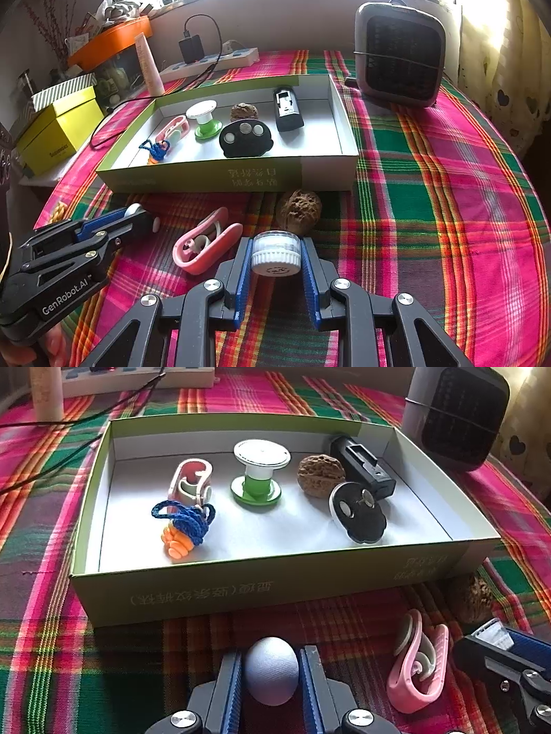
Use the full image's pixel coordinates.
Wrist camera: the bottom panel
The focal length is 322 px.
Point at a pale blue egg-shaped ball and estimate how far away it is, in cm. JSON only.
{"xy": [271, 671], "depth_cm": 10.8}
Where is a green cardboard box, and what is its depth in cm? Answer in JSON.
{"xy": [270, 585], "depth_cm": 13.8}
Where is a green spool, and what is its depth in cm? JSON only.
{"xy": [260, 470], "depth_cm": 18.4}
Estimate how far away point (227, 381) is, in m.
0.388
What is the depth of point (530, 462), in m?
0.588
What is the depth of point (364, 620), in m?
0.156
